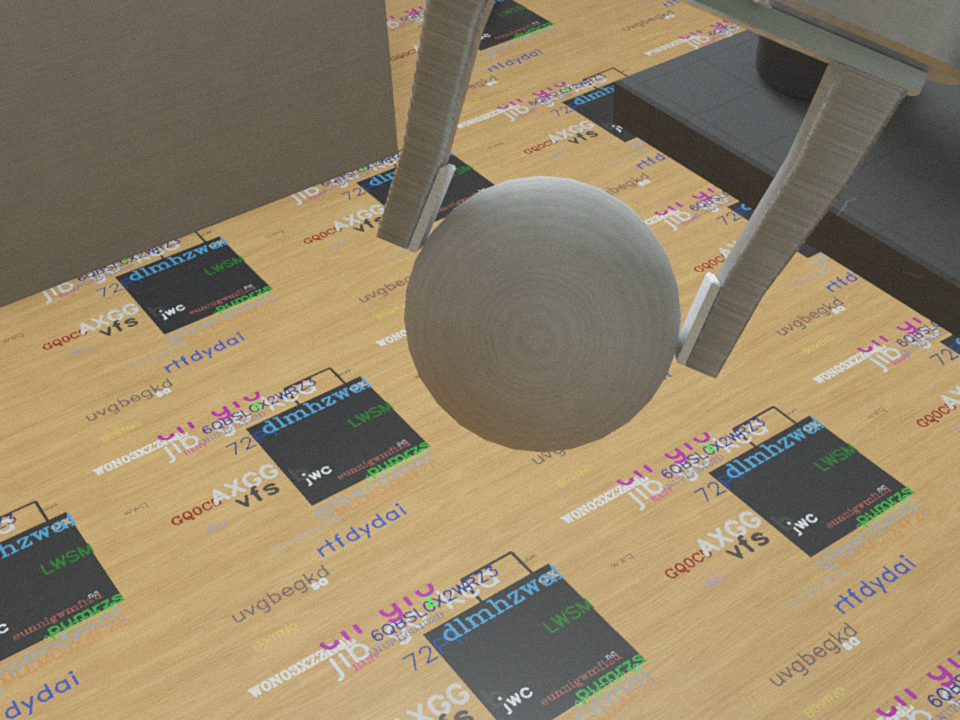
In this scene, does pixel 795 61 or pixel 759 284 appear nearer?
pixel 759 284

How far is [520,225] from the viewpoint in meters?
0.309

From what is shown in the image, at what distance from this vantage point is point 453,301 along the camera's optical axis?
310 mm

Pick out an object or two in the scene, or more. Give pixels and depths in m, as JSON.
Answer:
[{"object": "ball", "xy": [542, 314], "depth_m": 0.302}]

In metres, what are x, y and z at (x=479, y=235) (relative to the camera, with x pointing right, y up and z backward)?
(0.000, 0.028, -0.312)

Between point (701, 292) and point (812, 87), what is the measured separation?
0.464 meters

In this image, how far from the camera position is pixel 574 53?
7.860ft

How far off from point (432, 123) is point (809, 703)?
3.759 feet

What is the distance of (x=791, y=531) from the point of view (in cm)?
152.0

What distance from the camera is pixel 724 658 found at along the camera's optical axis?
139.1 centimetres

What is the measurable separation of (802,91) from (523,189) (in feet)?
1.595

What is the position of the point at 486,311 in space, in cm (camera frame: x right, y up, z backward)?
(0.1, 1.1, -30.5)

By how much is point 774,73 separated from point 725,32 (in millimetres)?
1739

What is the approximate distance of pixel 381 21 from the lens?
79.06 inches

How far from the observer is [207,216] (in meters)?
2.007

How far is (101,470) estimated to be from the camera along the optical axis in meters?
1.634

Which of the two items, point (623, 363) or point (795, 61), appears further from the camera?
point (795, 61)

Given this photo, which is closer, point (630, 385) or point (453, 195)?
point (630, 385)
